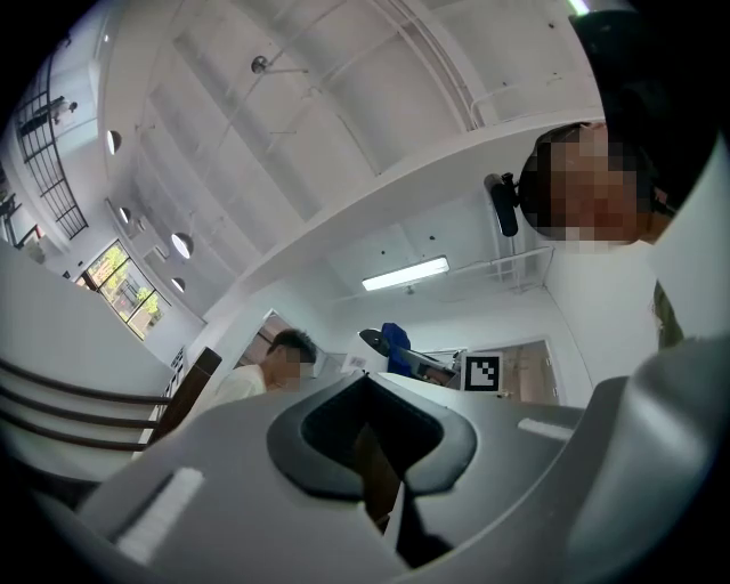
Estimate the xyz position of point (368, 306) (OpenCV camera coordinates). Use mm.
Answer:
(76, 349, 3658)

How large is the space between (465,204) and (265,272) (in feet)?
8.57

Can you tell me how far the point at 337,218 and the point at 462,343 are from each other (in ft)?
7.47

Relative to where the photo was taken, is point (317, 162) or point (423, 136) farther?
point (317, 162)

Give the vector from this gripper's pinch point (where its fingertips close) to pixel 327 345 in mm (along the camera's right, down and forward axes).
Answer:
(-766, 1063, 3237)

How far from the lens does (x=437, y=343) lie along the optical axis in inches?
93.04

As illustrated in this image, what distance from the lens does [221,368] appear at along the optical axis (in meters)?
1.77

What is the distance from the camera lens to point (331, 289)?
151.12 inches

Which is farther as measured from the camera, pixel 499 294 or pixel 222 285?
pixel 222 285

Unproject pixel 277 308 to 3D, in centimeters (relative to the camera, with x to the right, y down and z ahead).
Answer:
(-152.7, 32.5, 280.4)

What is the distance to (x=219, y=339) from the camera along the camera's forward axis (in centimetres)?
189.4

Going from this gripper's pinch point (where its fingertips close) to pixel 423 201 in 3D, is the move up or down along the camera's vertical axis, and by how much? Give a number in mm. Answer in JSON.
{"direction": "up", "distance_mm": 510}

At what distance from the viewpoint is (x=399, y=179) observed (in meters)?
0.76

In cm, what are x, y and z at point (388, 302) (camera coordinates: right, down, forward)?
(46.4, 26.1, 345.4)

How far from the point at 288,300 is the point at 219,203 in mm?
2517

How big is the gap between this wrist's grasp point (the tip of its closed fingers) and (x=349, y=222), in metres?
1.01

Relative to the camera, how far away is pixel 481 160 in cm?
58.3

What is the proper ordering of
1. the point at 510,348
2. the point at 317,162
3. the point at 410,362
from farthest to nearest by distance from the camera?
1. the point at 317,162
2. the point at 510,348
3. the point at 410,362

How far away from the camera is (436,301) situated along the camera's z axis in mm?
2895

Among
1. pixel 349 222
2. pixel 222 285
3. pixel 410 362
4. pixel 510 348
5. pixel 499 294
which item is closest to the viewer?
pixel 410 362

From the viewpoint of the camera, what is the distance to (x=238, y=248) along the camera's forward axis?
3.35m

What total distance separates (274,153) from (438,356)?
390.6cm

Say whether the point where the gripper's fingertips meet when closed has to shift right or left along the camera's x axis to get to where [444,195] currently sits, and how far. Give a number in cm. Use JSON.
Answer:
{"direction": "right", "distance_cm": 38.5}

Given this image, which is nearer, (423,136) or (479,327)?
(423,136)

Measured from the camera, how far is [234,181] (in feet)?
7.72

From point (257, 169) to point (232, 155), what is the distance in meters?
0.57

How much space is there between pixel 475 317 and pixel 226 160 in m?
4.84
